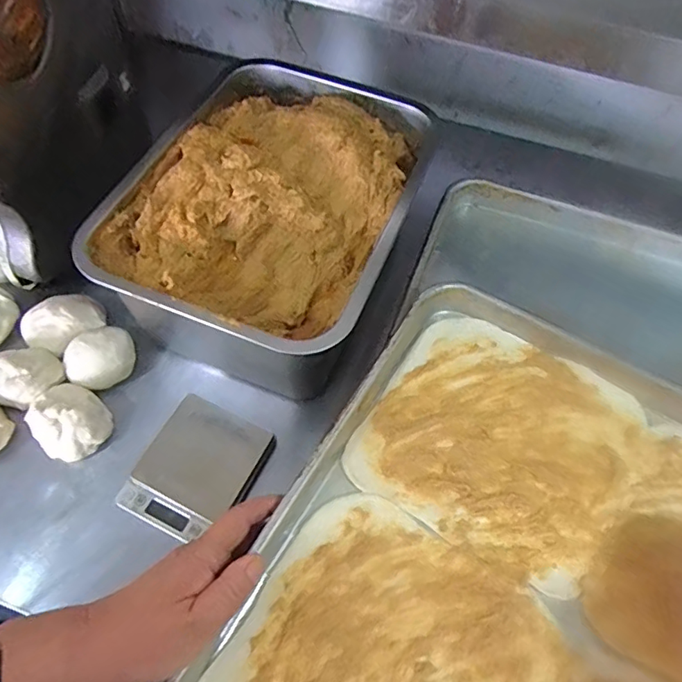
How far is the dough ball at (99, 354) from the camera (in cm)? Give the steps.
Edge pixels: (62, 360), (136, 360)
True size ≈ 7.7 cm
Size in pixels = 136 − 62 = 74 px
Focal length ≈ 530 px
Depth = focal length × true size ÷ size in pixels = 530 × 7.7 ÷ 74 = 55.1 cm
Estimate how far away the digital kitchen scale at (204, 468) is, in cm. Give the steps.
Edge pixels: (231, 413), (161, 531)
True size ≈ 13.3 cm
Size in pixels = √((231 − 161)² + (531 − 413)²) = 137 px
Depth = focal length × true size ÷ size in pixels = 530 × 13.3 ÷ 137 = 51.5 cm
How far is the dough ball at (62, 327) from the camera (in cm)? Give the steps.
Edge pixels: (28, 345), (93, 299)
True size ≈ 8.7 cm
Size in pixels = √((93 − 28)² + (345 − 299)²) = 80 px
Depth = focal length × true size ÷ size in pixels = 530 × 8.7 ÷ 80 = 57.6 cm
